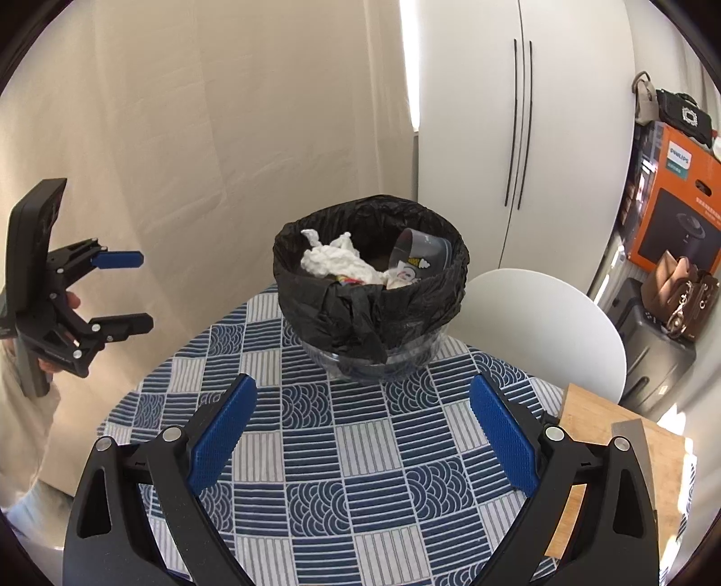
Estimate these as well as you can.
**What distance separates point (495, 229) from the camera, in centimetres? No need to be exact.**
120 centimetres.

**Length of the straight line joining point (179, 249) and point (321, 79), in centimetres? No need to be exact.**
64 centimetres.

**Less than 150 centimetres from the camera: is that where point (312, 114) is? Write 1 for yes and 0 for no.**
1

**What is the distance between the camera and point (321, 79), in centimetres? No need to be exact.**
64 centimetres.

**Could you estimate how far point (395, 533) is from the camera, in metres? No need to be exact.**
0.23 metres.

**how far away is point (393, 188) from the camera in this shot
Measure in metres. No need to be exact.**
1.19 metres.

